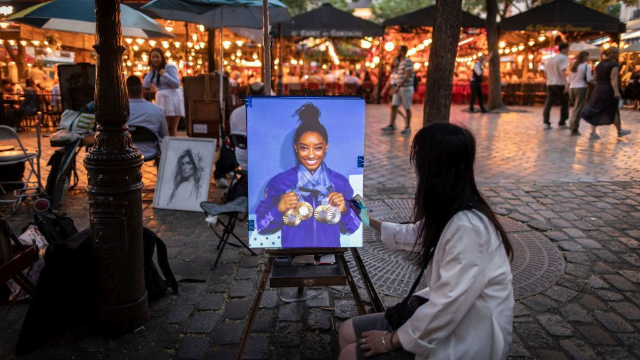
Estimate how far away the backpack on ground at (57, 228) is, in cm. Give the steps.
Edges: (30, 224), (74, 224)
True span ≈ 34.0 cm
Apparent span = 74 − 30 = 44 px
Focal length ≈ 460 px
Depth = focal length × true span ÷ apparent span = 460 × 34.0 ÷ 44 = 355.5 cm
